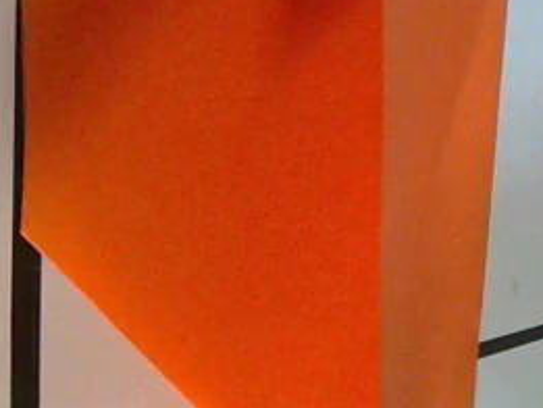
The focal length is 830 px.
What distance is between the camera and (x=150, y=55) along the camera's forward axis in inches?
3.44

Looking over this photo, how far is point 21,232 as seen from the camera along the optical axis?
0.104m

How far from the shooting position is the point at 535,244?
198mm

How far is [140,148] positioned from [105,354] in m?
0.037

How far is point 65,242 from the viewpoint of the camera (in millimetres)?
100

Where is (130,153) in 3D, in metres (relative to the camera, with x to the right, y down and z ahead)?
(-0.015, -0.005, 0.090)

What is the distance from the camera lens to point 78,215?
0.095 metres

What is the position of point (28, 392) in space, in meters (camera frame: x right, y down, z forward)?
(-0.030, 0.024, 0.106)

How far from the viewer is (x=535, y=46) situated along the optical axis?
0.614 feet

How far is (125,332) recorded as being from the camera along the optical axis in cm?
10.7

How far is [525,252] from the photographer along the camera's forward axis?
195 mm

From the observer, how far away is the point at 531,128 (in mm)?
190

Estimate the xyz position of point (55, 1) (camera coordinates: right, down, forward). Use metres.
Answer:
(-0.023, -0.022, 0.092)
